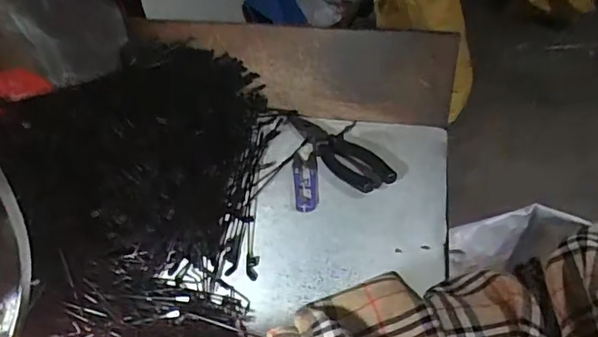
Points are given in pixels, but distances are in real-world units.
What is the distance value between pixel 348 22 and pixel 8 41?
6.332 ft

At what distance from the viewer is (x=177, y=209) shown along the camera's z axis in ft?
1.478

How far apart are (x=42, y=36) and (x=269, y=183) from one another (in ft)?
0.978

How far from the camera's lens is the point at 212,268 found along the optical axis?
431mm

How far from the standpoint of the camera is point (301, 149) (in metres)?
0.574

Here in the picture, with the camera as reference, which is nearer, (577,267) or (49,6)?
(577,267)

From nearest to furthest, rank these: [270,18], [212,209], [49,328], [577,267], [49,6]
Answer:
[577,267], [49,328], [212,209], [49,6], [270,18]

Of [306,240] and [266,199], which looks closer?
[306,240]

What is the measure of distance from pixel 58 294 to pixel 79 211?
0.245 ft

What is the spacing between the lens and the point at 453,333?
0.919 feet

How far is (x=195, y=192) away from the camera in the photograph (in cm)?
47.9

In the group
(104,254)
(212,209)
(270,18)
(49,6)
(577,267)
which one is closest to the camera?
(577,267)

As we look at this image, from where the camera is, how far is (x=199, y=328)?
0.373 meters

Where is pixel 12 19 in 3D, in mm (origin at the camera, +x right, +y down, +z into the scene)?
(-305, -159, 552)

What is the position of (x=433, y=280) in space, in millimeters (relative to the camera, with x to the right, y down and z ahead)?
(110, 92, 424)

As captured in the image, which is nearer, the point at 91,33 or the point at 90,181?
the point at 90,181

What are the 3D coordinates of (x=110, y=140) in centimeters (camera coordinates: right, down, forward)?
(-16.8, -2.5, 46.3)

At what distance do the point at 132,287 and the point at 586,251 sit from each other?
0.314 m

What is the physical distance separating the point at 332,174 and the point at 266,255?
13.4cm

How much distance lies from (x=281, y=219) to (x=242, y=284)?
85 millimetres

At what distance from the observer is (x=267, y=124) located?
0.609 m

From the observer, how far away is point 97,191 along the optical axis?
1.418 feet

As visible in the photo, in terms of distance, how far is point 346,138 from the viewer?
0.587 meters
